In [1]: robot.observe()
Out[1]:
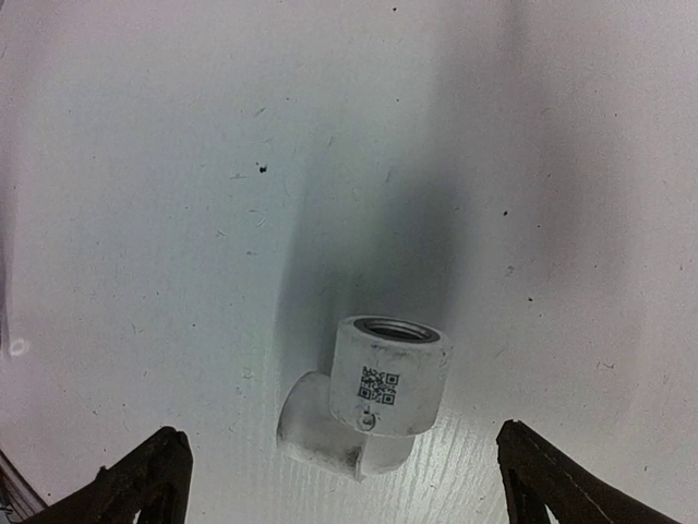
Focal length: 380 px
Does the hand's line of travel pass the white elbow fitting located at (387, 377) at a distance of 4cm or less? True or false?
true
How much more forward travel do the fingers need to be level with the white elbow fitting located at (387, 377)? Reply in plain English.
In the pointing direction, the distance still to close between the jaws and the white elbow fitting located at (387, 377) is 1.5cm.
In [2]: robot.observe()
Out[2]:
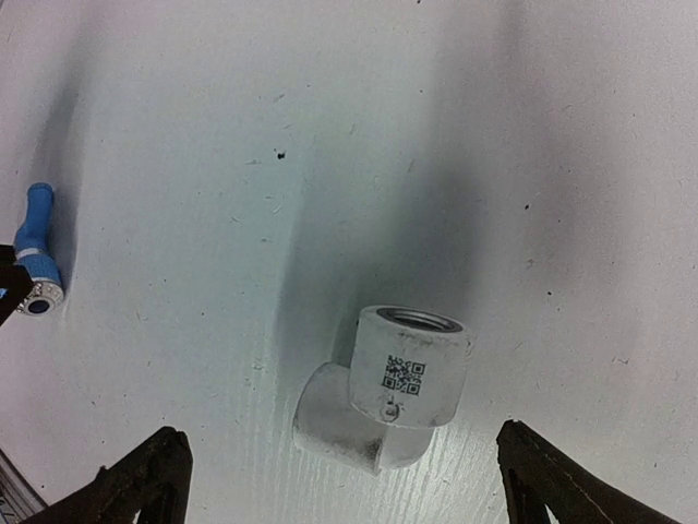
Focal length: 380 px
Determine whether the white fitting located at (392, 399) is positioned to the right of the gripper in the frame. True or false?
true
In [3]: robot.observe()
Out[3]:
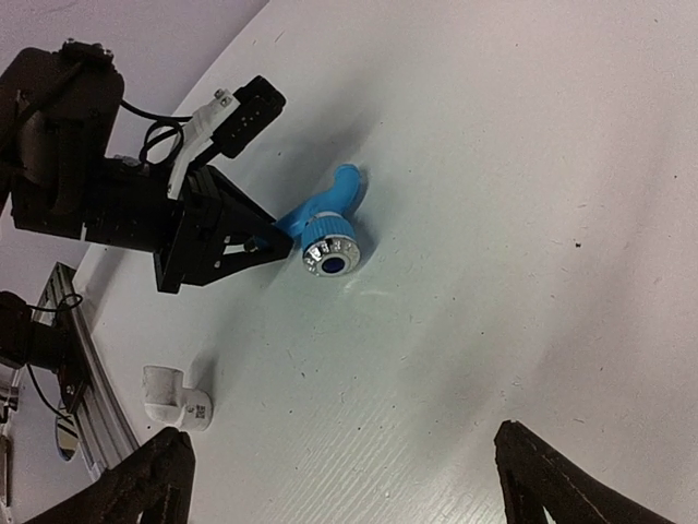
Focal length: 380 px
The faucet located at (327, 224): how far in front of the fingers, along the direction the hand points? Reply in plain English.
The remaining forward travel before the fingers are even with the faucet located at (327, 224) is 17.6cm.
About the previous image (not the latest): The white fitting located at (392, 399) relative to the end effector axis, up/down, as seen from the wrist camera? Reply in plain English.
On the wrist cam picture, the white fitting located at (392, 399) is away from where the fingers aim, vertically, by 0.8cm up.
